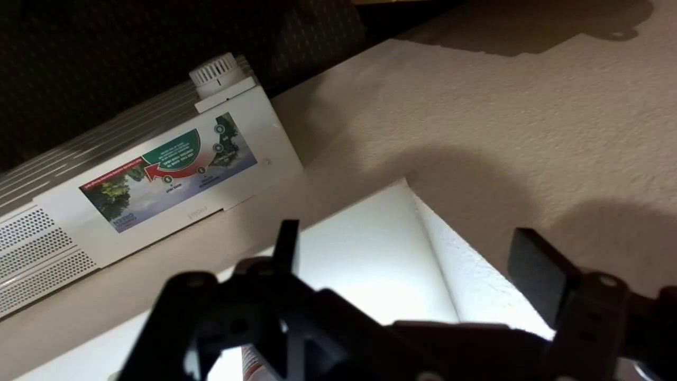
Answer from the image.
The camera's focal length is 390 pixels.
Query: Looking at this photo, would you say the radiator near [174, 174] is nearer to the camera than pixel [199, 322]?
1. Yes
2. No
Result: 2.
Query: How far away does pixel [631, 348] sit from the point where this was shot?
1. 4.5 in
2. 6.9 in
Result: 1.
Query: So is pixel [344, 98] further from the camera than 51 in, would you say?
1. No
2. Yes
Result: 1.
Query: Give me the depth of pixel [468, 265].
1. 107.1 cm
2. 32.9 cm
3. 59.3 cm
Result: 2.
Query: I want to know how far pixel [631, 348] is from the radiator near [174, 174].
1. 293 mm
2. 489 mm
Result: 2.
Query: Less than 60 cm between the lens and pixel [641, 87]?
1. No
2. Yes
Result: 2.
